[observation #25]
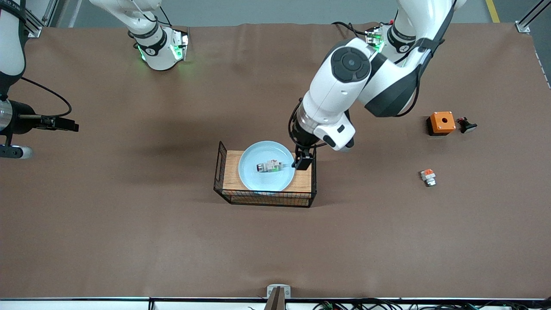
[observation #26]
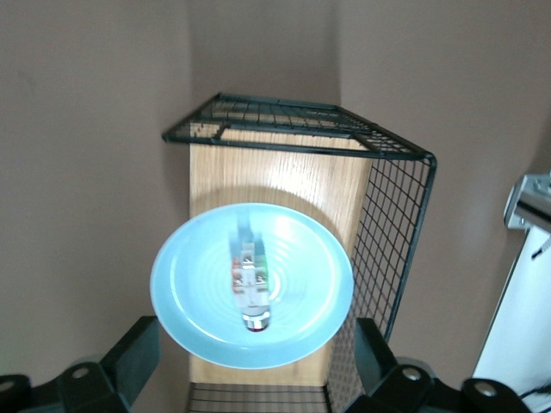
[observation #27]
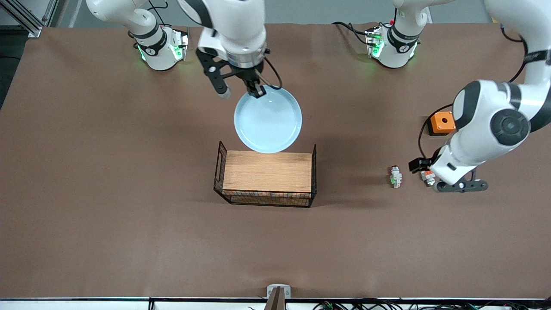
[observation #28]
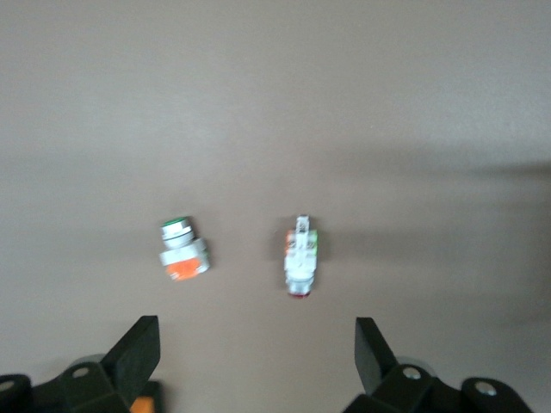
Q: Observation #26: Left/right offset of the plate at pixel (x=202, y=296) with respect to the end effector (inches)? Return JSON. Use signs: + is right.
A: {"right_in": -2.5}
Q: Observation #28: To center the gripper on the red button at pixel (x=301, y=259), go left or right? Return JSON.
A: {"result": "right"}
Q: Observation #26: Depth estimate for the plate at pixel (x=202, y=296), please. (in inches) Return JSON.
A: {"result_in": 12.9}
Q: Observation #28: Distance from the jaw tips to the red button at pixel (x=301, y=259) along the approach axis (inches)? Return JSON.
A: {"result_in": 6.6}
